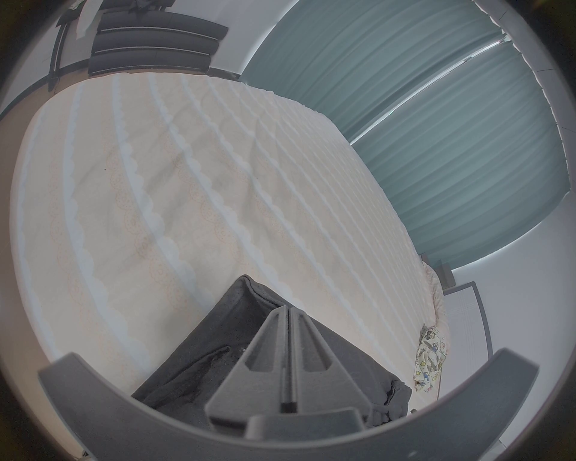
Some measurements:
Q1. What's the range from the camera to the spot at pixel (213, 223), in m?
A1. 0.167 m

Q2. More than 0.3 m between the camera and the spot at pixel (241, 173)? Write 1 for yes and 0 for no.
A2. 0

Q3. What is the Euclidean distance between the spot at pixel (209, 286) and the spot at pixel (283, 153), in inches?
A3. 12.3 in

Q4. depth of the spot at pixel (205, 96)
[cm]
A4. 25.2 cm

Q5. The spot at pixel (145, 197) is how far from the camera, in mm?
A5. 125 mm

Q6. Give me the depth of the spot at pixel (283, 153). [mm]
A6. 336 mm

